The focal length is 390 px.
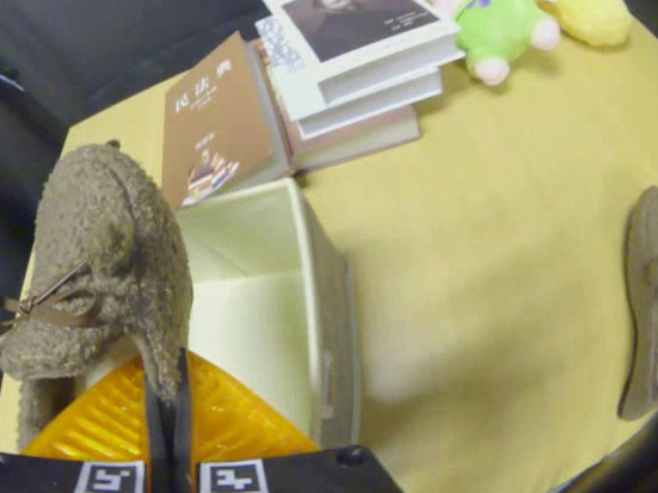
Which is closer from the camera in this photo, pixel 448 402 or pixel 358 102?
pixel 448 402

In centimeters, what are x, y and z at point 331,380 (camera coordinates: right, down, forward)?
(0.7, 8.5, 21.1)

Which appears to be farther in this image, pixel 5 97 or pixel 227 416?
pixel 5 97

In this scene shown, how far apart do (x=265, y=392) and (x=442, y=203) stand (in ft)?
0.864

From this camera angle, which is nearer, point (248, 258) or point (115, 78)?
point (248, 258)

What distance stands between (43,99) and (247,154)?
717mm

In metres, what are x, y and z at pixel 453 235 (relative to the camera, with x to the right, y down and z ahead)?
(0.125, -0.009, 0.377)

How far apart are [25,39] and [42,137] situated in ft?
0.937

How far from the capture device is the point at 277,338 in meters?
0.349

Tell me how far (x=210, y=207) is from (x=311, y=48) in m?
0.253

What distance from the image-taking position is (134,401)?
0.326ft

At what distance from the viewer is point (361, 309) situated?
1.213 ft

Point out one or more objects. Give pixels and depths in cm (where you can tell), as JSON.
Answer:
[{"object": "fuzzy brown shoe", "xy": [103, 263]}, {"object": "yellow plush", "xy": [580, 0]}, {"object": "leaning brown book", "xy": [216, 131], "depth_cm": 42.1}, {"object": "yellow tabletop", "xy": [473, 275], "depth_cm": 35.6}, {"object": "cream storage box", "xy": [288, 287], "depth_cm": 36.4}, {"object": "green plush toy", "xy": [496, 24]}]

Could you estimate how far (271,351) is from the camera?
34.5 centimetres

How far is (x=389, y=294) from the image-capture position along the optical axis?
37.0cm

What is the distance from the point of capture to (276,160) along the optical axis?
1.227 feet

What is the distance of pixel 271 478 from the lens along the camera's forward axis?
7.1cm

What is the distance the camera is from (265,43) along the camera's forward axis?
450mm
